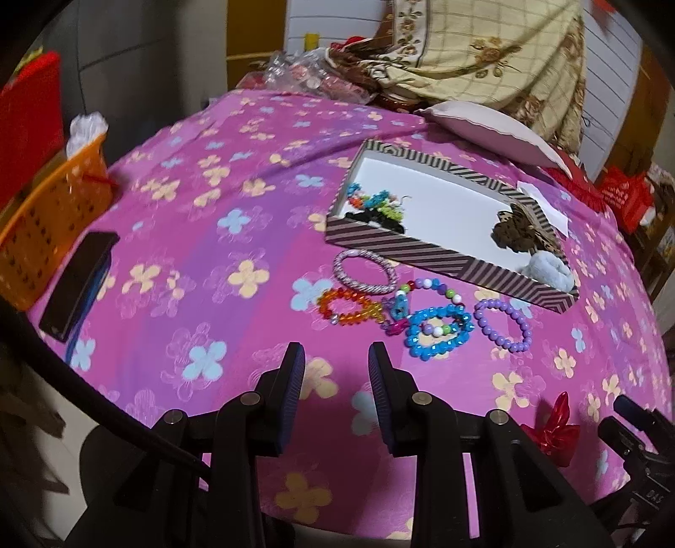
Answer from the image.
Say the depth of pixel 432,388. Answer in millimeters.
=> Estimated at 191 millimeters.
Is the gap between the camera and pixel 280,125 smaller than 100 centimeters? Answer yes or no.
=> yes
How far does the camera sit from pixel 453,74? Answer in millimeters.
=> Maybe 688 millimeters.
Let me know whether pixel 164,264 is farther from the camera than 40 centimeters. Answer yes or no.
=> no
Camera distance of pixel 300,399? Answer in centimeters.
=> Somewhere near 17.7 centimeters.
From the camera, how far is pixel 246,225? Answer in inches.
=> About 11.0 inches from the camera.
